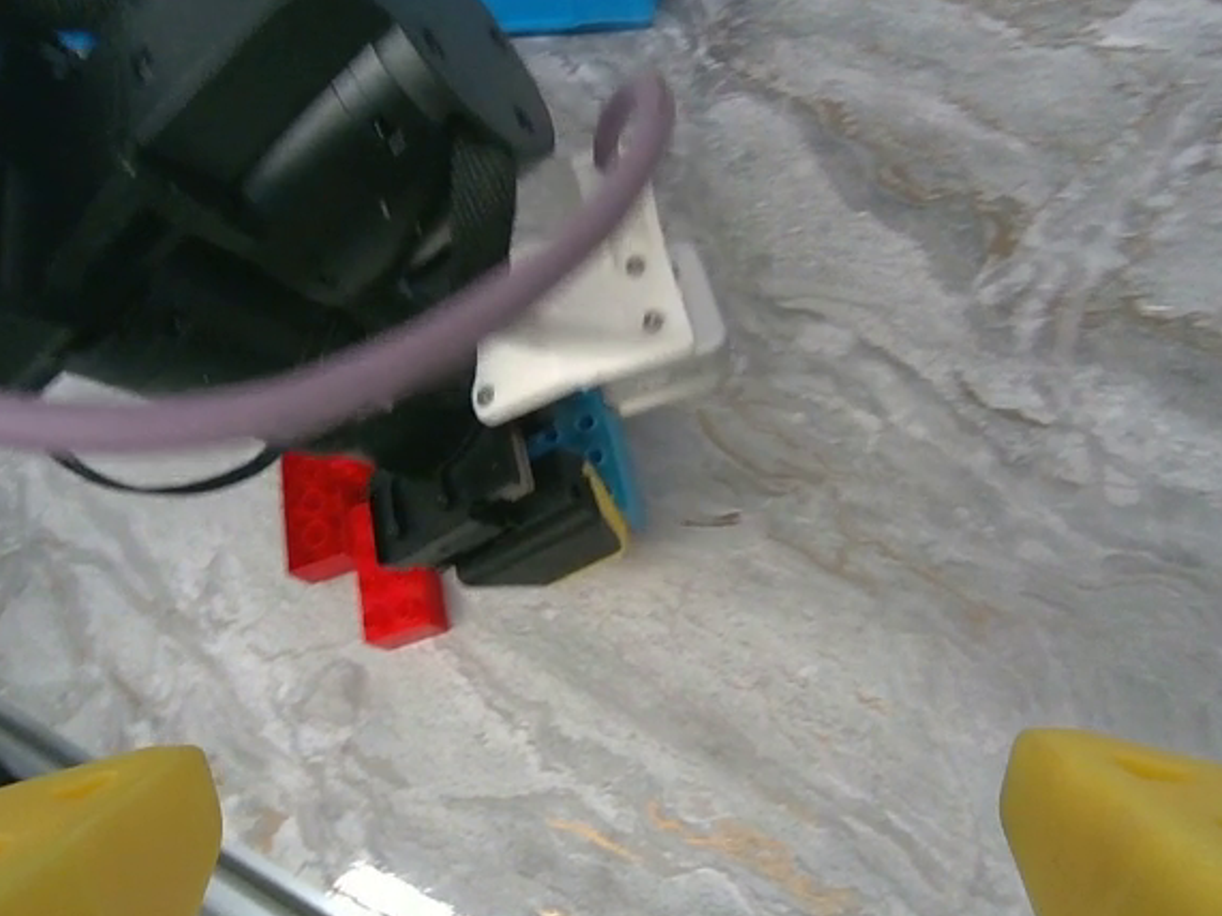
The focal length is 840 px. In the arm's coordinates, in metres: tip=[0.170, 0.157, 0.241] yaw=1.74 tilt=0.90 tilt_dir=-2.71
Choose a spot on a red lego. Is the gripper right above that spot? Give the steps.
Red lego: at (328, 523)
Spot straight below the gripper: (812, 810)
Gap right in the image: about -0.197 m
Gap up in the image: about 0.123 m
Image right, in the arm's axes = (cos(yaw), sin(yaw)) = (cos(1.74), sin(1.74)) = (-0.168, 0.986)
Image up, in the arm's axes = (-sin(yaw), cos(yaw)) = (-0.986, -0.168)
Move = gap right * image right + gap up * image up = -0.197 * (-0.168, 0.986) + 0.123 * (-0.986, -0.168) = (-0.088, -0.215) m
New position = tip + move = (0.170, 0.157) + (-0.088, -0.215) = (0.082, -0.058) m
Length of the move = sqrt((-0.088)^2 + (-0.215)^2) = 0.232 m
Lined up (within 0.02 m)? 0.232 >= 0.02, so no
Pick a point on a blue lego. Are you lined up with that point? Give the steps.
Blue lego: at (585, 426)
Spot straight below the gripper: (812, 810)
Gap right in the image: about -0.066 m
Gap up in the image: about 0.138 m
Image right, in the arm's axes = (cos(yaw), sin(yaw)) = (cos(1.74), sin(1.74)) = (-0.168, 0.986)
Image up, in the arm's axes = (-sin(yaw), cos(yaw)) = (-0.986, -0.168)
Move = gap right * image right + gap up * image up = -0.066 * (-0.168, 0.986) + 0.138 * (-0.986, -0.168) = (-0.125, -0.088) m
New position = tip + move = (0.170, 0.157) + (-0.125, -0.088) = (0.045, 0.069) m
Length of the move = sqrt((-0.125)^2 + (-0.088)^2) = 0.153 m
Lined up (within 0.02 m)? 0.153 >= 0.02, so no
